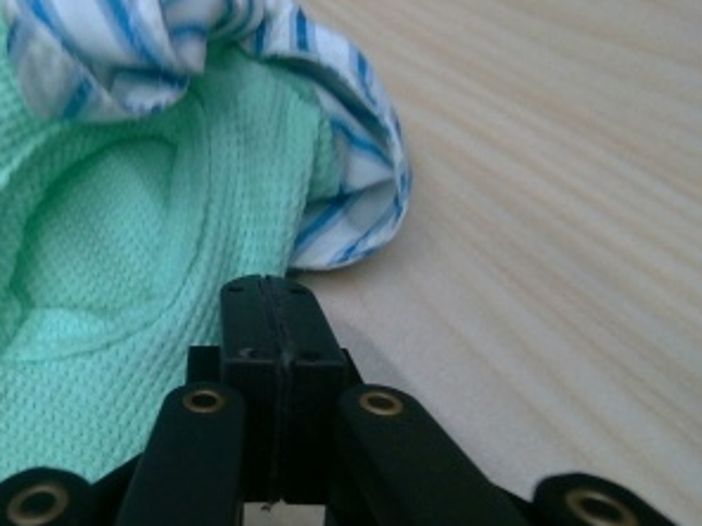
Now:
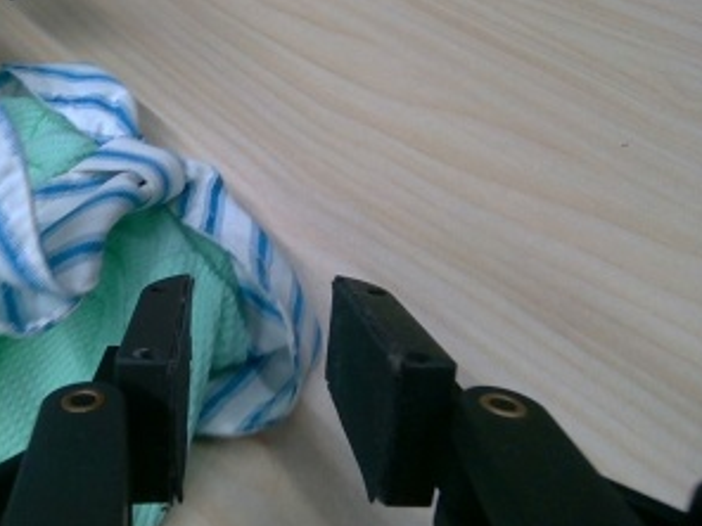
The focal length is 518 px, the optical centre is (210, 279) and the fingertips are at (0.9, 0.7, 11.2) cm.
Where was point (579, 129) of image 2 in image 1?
out of view
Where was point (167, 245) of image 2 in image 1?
[246, 73]
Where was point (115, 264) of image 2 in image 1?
[193, 94]
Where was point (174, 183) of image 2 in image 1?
[257, 7]
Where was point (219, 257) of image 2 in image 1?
[305, 88]
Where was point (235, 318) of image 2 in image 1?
[330, 145]
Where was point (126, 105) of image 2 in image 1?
out of view
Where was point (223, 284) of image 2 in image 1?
[317, 109]
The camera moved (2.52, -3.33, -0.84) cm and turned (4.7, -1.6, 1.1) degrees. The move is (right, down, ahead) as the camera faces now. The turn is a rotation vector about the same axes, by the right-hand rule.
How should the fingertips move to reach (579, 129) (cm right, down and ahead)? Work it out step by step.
In image 1: out of view, so can't triangulate
Estimated depth ≈ 16.4 cm
Right of the camera ≈ 11.9 cm
Down from the camera ≈ -4.8 cm
From the fingertips = (right, down, depth) − fingertips = (11.9, -4.8, 16.4) − (0.9, 0.7, 11.2) = (11.0, -5.5, 5.2) cm
Between the fingers? no
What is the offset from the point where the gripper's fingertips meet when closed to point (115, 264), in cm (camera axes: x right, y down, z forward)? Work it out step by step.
In image 1: (193, 94)
Lens distortion: small
With the camera's turn undone = (193, 94) rotated by (-4.7, 1.6, -1.1) degrees = (205, 141)
Shift in y = 141 − 264 = -123 px
Pixels from centre = 141 − 279 = -138 px
Depth = (focal length × move down − pixels from centre × move ahead) ÷ shift = (518 × (-3.33) − (-138) × (-0.84)) ÷ (-123) = (-1724.94 − 115.92) ÷ (-123) = -1840.86 ÷ (-123) = 15.0 cm
Right of the camera = (x − centre x) × depth ÷ focal length = (115 − 210) × 15.0 ÷ 518 = -2.8 cm
Down from the camera = (y − centre y) × depth ÷ focal length = (264 − 279) × 15.0 ÷ 518 = -0.4 cm
From the fingertips = (right, down, depth) − fingertips = (-2.8, -0.4, 15.0) − (0.9, 0.7, 11.2) = (-3.7, -1.1, 3.8) cm
Between the fingers? no
